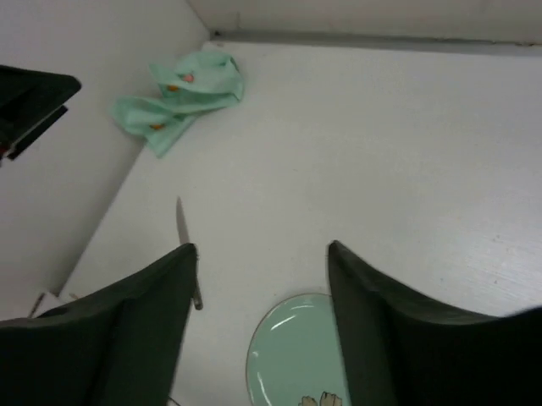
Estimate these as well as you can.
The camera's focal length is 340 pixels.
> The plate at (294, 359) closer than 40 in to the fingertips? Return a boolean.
True
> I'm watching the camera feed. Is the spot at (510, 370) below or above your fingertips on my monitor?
Below
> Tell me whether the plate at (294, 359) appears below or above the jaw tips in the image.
Below
